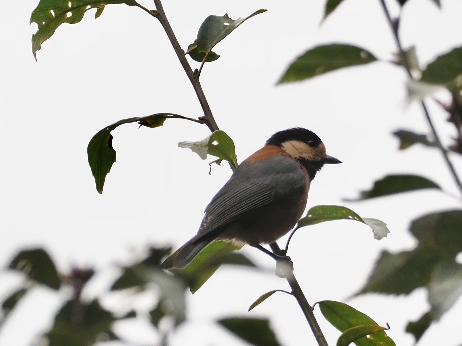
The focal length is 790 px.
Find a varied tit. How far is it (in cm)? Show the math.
Position in the image: (260, 195)
Edges: (165, 267), (321, 141)
Size in pixels = sqrt((321 - 165)^2 + (267 - 141)^2) = 201 px
Actual size ≈ 12.1 cm
Distance from the camera = focal length * actual size / size in pixels = 790 * 12.1 / 201 = 47.6 cm
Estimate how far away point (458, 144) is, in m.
0.29
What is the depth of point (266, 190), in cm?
47.9
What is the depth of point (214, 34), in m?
0.35
